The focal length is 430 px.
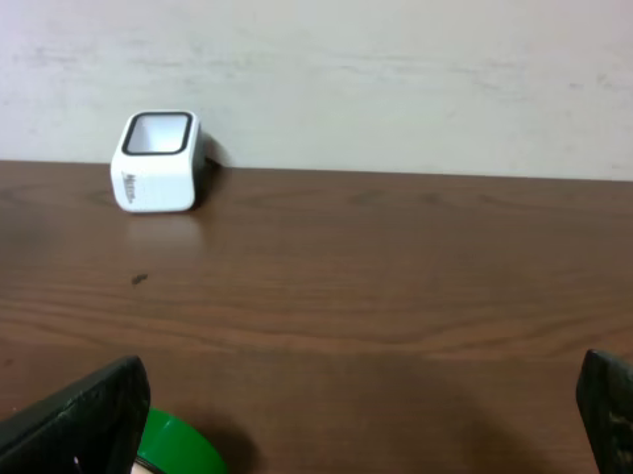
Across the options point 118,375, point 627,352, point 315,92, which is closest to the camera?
point 118,375

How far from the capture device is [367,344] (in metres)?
0.33

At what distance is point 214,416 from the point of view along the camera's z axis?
279 millimetres

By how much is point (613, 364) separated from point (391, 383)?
23.0 centimetres

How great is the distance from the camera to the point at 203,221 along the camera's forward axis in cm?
49.3

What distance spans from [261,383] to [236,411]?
0.083ft

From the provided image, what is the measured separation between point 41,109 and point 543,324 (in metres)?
0.67

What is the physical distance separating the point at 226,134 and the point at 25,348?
358 millimetres

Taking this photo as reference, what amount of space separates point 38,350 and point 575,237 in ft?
1.69

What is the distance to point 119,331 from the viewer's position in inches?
13.70

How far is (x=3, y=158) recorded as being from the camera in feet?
2.15

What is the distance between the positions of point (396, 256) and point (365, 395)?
17.3 centimetres

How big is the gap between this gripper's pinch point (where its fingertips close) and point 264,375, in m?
0.23

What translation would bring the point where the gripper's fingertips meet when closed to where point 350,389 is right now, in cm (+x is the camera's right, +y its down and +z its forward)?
(1.5, 7.0, 19.9)

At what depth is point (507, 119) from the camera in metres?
0.55

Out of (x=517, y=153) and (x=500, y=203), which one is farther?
(x=517, y=153)

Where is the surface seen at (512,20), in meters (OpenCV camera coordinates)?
(0.233, -0.258, 0.486)

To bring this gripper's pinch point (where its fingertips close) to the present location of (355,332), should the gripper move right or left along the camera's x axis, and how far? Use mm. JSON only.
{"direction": "right", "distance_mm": 23}

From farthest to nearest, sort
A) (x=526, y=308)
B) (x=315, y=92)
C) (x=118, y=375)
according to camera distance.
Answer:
1. (x=315, y=92)
2. (x=526, y=308)
3. (x=118, y=375)

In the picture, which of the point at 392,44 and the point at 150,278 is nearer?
the point at 150,278

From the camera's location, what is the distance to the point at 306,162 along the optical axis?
23.98 inches

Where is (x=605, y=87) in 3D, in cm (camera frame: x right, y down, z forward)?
(37.1, -19.2, 51.2)

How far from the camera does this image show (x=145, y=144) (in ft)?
1.67

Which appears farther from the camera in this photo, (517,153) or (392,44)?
(517,153)

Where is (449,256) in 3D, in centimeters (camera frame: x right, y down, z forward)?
(13.6, 2.0, 42.7)

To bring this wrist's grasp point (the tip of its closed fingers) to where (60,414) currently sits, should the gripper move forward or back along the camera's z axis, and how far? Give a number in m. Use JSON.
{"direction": "back", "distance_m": 0.021}

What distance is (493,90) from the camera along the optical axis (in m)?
0.53
